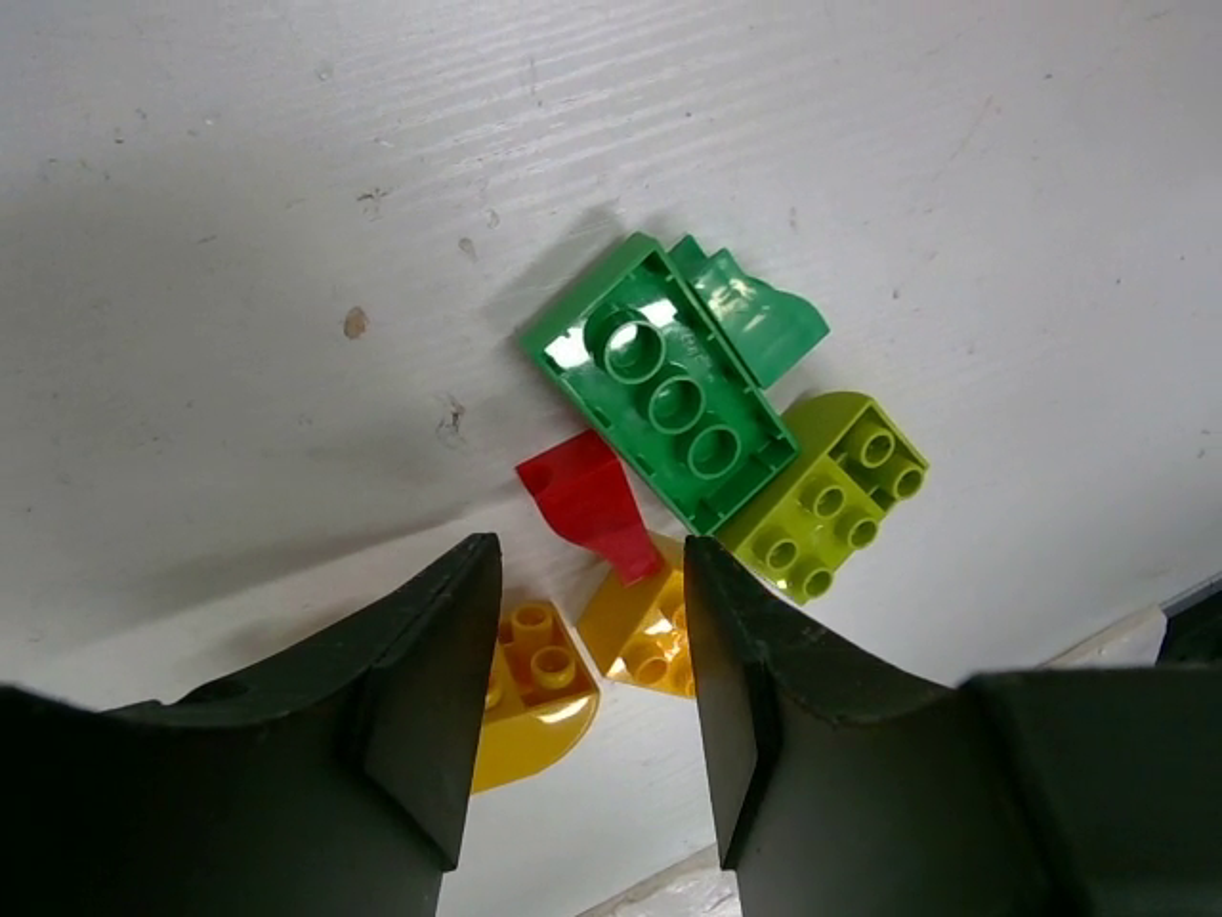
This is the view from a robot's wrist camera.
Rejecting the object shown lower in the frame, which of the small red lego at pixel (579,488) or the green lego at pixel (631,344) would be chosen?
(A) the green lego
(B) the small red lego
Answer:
A
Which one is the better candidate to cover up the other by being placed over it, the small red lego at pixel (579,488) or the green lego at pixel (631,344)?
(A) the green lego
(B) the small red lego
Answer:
A
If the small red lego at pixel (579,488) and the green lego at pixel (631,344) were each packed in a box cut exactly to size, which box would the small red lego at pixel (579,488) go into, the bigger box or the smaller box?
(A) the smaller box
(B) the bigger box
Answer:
A
